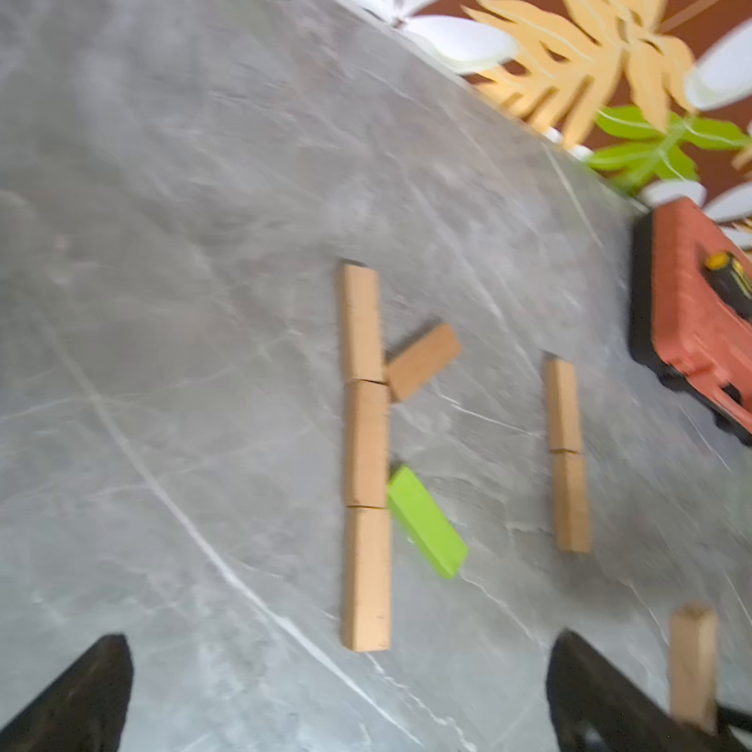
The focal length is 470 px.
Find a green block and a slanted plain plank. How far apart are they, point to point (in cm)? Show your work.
Green block: pixel (420, 515), depth ≈ 30.7 cm
Slanted plain plank: pixel (434, 351), depth ≈ 34.2 cm
Difference across the image ≈ 10.6 cm
Depth difference = 34.2 − 30.7 = 3.5 cm
Distance = √(difference across the image² + depth difference²) = √(10.6² + 3.5²) = 11.2 cm
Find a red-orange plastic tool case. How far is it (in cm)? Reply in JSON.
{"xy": [706, 351], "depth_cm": 46.2}
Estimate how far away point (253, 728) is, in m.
0.243
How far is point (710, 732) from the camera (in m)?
0.248
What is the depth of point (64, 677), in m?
0.080
